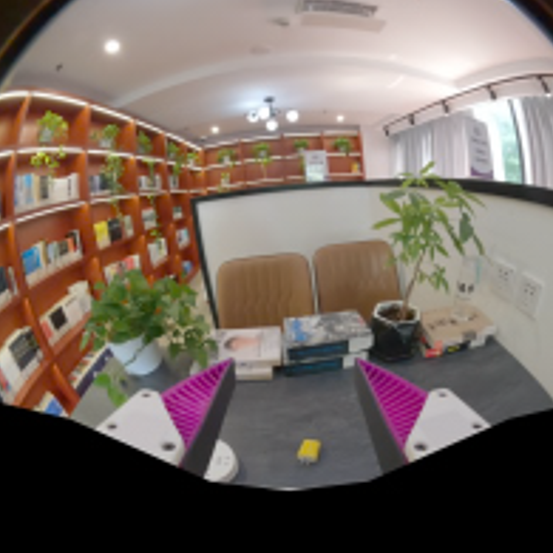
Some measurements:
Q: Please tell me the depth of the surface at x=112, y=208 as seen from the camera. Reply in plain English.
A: Somewhere near 2.03 metres.
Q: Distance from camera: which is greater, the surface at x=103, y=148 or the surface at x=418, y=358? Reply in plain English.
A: The surface at x=103, y=148, I'd say.
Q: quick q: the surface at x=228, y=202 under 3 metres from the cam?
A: Yep
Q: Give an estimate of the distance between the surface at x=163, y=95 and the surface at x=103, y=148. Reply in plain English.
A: I get 0.79 metres.
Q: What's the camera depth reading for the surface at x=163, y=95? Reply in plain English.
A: Depth: 1.75 metres.
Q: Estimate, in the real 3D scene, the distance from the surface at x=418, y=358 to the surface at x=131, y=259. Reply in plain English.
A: About 2.65 metres.
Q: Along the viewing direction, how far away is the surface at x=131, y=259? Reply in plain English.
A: About 2.32 metres from the camera.
